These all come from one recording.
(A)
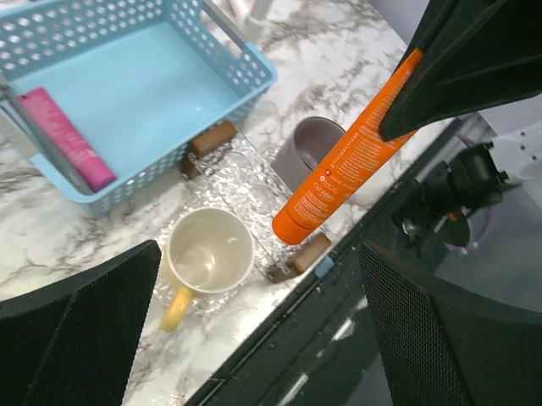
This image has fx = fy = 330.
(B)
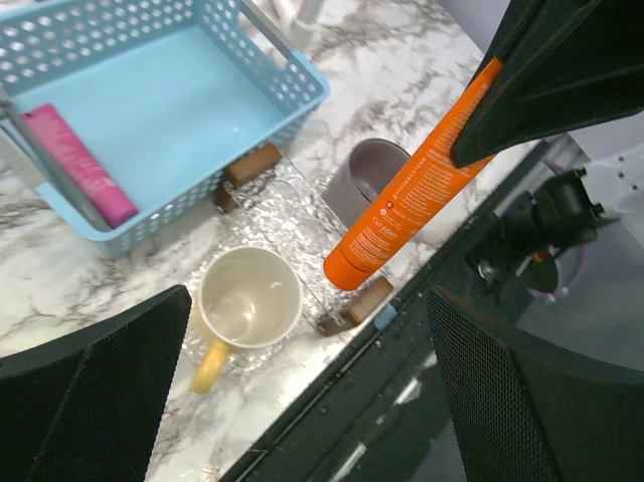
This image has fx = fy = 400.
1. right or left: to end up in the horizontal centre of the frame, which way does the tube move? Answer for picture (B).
left
